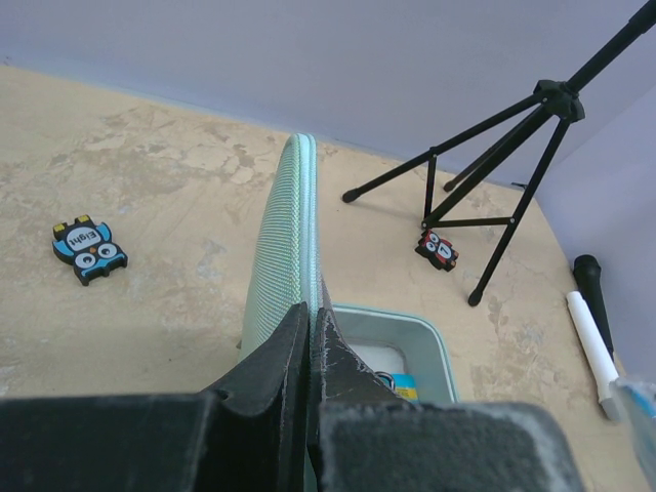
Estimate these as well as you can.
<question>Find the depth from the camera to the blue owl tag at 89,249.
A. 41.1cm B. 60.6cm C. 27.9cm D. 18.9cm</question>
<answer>A.</answer>
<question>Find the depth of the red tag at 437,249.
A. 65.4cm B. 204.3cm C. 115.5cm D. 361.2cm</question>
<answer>A.</answer>
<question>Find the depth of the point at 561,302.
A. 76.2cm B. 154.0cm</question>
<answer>A.</answer>
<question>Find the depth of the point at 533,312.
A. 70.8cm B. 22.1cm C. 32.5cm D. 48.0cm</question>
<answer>A.</answer>
